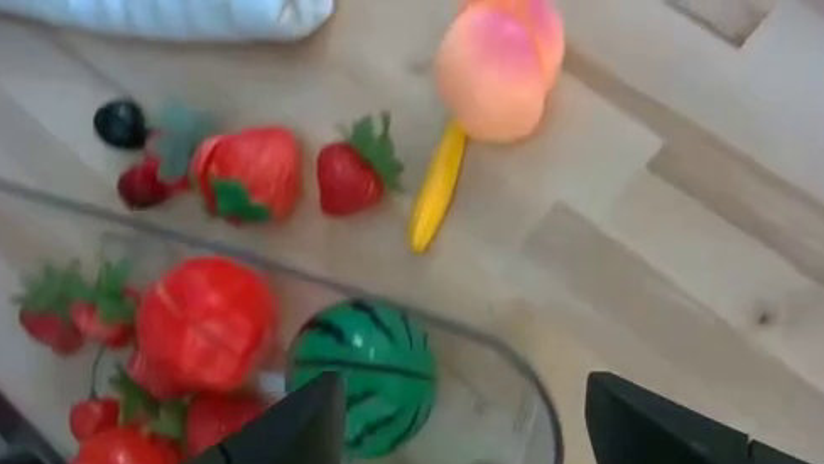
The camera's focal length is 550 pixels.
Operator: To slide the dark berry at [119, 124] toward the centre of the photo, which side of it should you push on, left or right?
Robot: Left.
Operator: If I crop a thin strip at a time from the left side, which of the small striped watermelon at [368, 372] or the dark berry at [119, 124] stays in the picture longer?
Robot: The small striped watermelon.
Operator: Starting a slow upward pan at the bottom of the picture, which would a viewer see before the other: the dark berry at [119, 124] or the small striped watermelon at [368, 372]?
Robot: The small striped watermelon.
